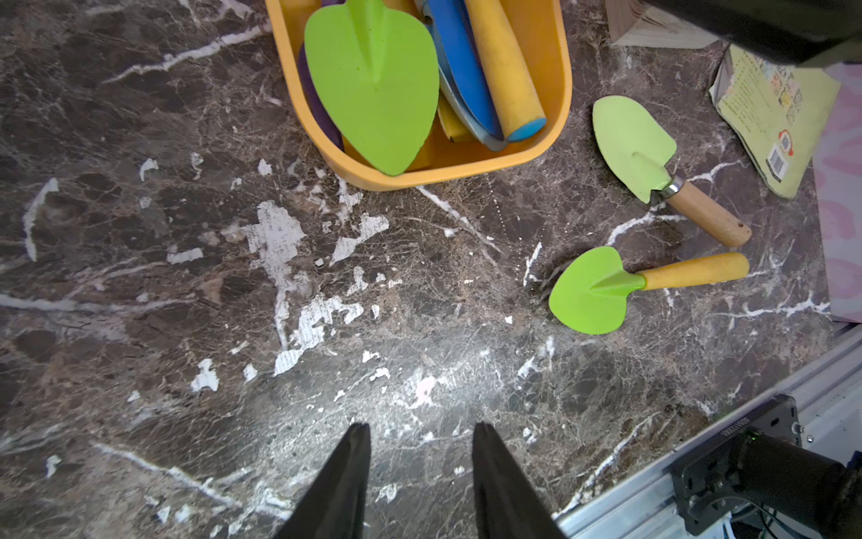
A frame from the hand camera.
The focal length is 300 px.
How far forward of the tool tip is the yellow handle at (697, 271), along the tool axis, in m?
0.186
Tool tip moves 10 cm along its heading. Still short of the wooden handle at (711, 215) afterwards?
yes
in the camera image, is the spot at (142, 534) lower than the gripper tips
yes
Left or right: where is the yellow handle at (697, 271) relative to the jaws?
right
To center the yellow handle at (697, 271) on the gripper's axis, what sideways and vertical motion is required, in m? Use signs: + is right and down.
0.256, 0.041
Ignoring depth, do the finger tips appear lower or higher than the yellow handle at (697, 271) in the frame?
lower
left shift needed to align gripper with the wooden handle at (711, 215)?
no
